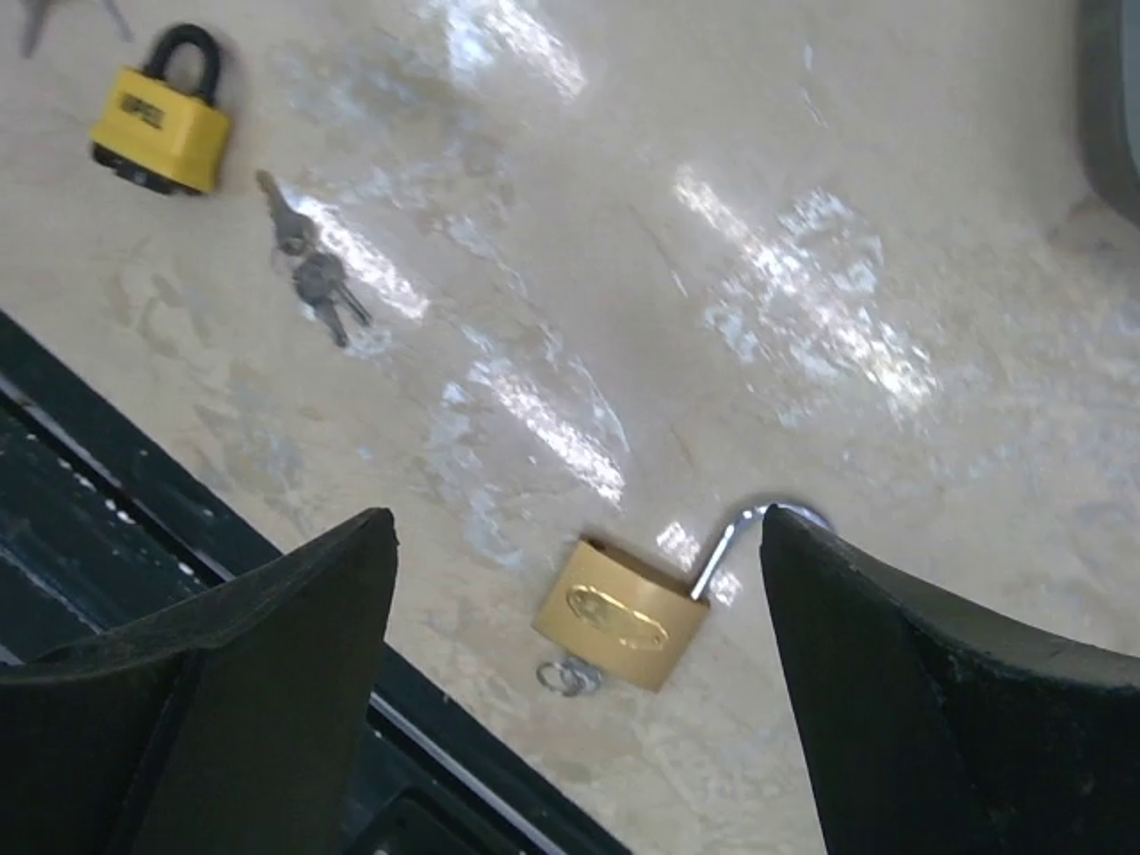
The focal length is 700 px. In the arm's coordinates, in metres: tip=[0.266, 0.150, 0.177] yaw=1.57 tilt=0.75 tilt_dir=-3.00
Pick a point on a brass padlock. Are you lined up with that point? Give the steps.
Brass padlock: at (622, 611)
Spot straight below the gripper: (632, 429)
Offset right in the picture ~ -0.002 m
Offset up in the picture ~ -0.081 m
Picture right, in the arm's axes = (cos(yaw), sin(yaw)) = (cos(1.57), sin(1.57)) = (0.001, 1.000)
Picture up, in the arm's axes = (-sin(yaw), cos(yaw)) = (-1.000, 0.001)
Move = offset right * picture right + offset up * picture up = -0.002 * (0.001, 1.000) + (-0.081) * (-1.000, 0.001) = (0.081, -0.002) m
Target = tip + move = (0.266, 0.150) + (0.081, -0.002) = (0.347, 0.148) m
Length of the move = sqrt(0.081**2 + (-0.002)**2) = 0.081 m
Lined up (within 0.02 m)? 0.081 >= 0.02, so no
